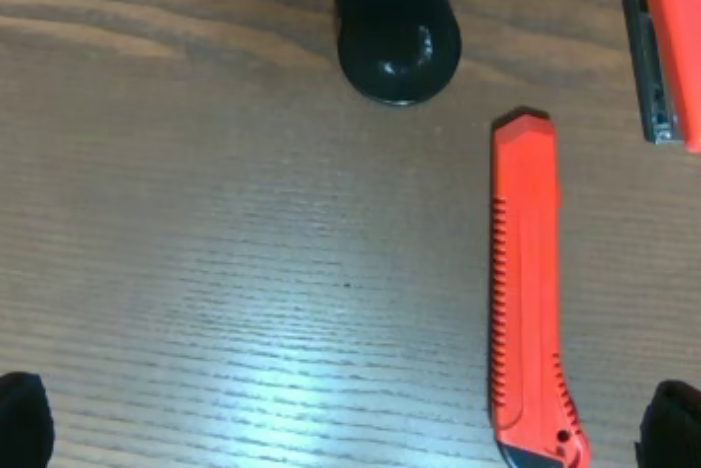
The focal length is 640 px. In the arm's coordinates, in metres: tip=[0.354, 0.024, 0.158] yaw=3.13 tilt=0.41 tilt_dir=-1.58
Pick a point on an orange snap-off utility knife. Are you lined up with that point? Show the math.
Orange snap-off utility knife: pixel (542, 439)
Going straight down, the gripper lands at: (338, 246)
Gap right in the picture ≈ 0.082 m
Gap up in the picture ≈ -0.074 m
Picture right, in the arm's axes = (cos(yaw), sin(yaw)) = (cos(3.13), sin(3.13)) = (-1.000, 0.012)
Picture up, in the arm's axes = (-sin(yaw), cos(yaw)) = (-0.012, -1.000)
Move = gap right × picture right + gap up × picture up = 0.082 × (-1.000, 0.012) + (-0.074) × (-0.012, -1.000) = (-0.081, 0.075) m
Target = tip + move = (0.354, 0.024) + (-0.081, 0.075) = (0.273, 0.099) m
Distance to move = √((-0.081)² + 0.075²) = 0.110 m
Lined up (within 0.02 m)? 0.110 ≥ 0.02, so no
